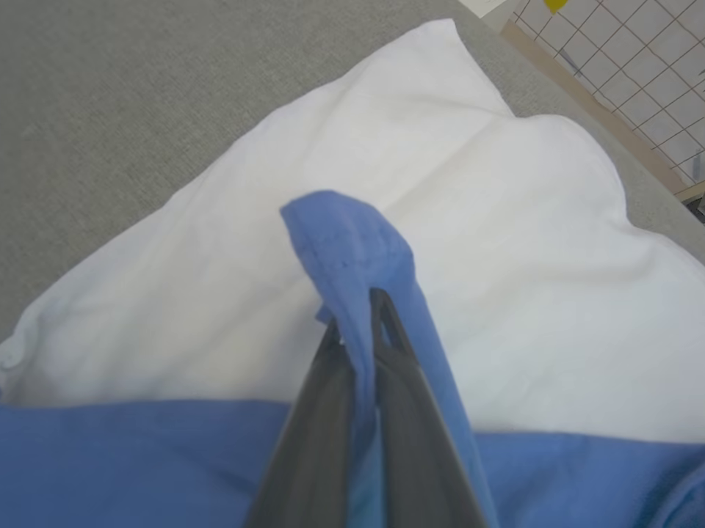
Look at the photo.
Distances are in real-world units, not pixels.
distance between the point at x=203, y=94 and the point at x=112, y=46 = 2 inches
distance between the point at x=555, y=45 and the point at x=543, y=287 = 27 inches
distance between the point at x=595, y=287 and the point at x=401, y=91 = 5 inches
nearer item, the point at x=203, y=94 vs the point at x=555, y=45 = the point at x=203, y=94
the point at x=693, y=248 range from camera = 9 inches
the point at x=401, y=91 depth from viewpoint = 7 inches
